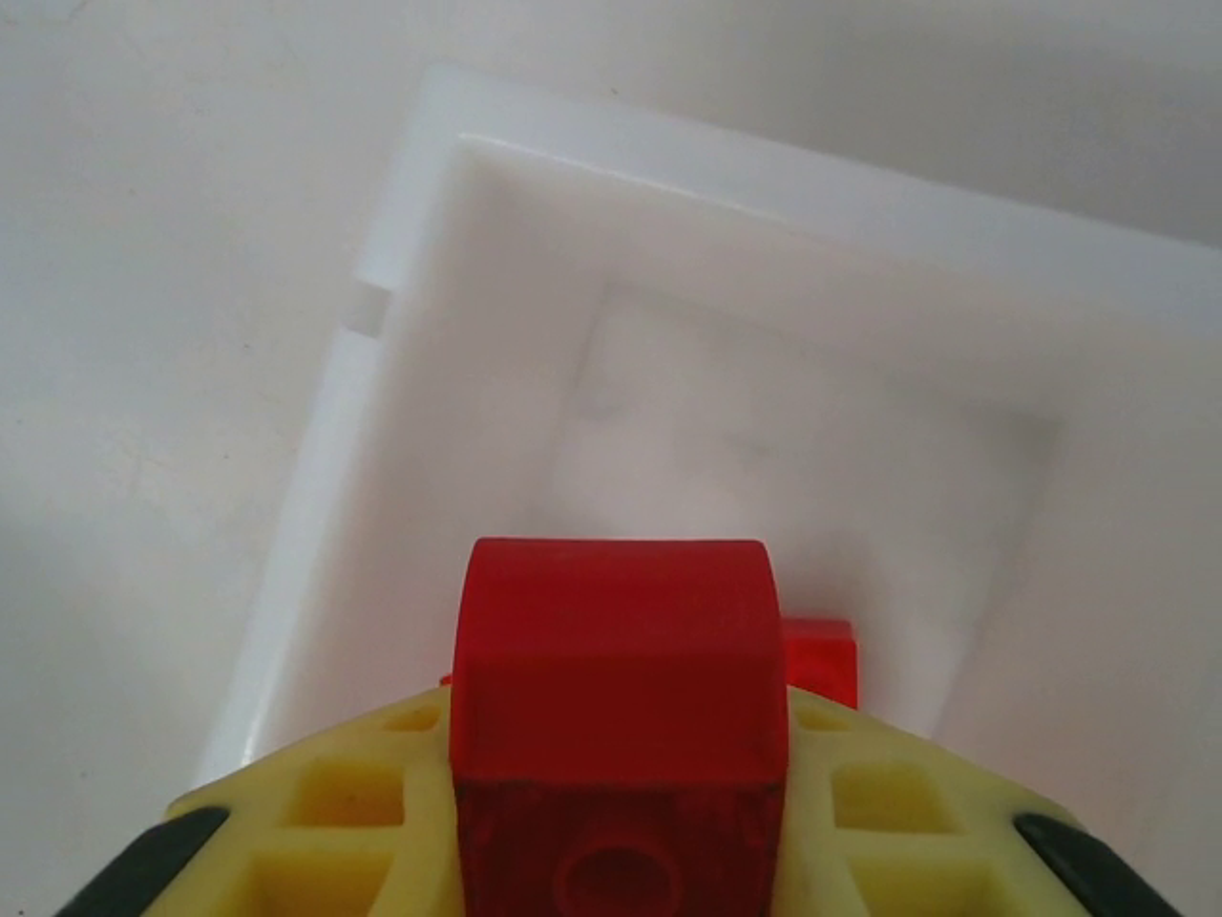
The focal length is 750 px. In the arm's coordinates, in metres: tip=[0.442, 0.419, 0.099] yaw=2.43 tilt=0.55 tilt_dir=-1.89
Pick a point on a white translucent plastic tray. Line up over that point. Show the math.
White translucent plastic tray: at (631, 323)
Going straight down, the gripper lands at: (618, 727)
Offset right in the image ≈ -0.015 m
Offset up in the image ≈ 0.068 m
Image right, in the arm's axes = (cos(yaw), sin(yaw)) = (cos(2.43), sin(2.43)) = (-0.757, 0.653)
Image up, in the arm's axes = (-sin(yaw), cos(yaw)) = (-0.653, -0.757)
Move = offset right * image right + offset up * image up = -0.015 * (-0.757, 0.653) + 0.068 * (-0.653, -0.757) = (-0.033, -0.061) m
New position = tip + move = (0.442, 0.419) + (-0.033, -0.061) = (0.409, 0.358) m
Distance to move = sqrt((-0.033)^2 + (-0.061)^2) = 0.069 m
Lined up before the move (within 0.02 m)? 0.069 >= 0.02, so no
